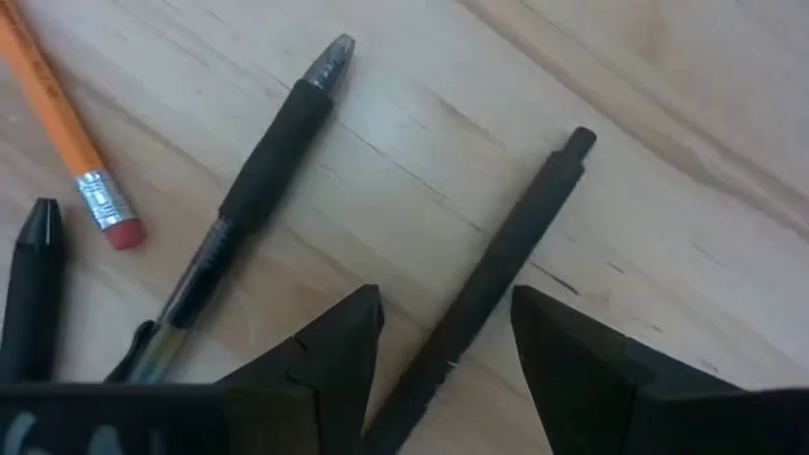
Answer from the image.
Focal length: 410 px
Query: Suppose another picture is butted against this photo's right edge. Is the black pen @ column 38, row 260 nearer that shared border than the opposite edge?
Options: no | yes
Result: no
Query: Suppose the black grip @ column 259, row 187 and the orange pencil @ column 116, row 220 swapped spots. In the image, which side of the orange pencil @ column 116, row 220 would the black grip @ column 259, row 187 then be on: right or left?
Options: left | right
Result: left
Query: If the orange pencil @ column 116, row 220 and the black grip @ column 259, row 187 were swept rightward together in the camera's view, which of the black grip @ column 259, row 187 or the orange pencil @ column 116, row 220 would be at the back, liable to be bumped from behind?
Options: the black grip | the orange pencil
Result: the orange pencil
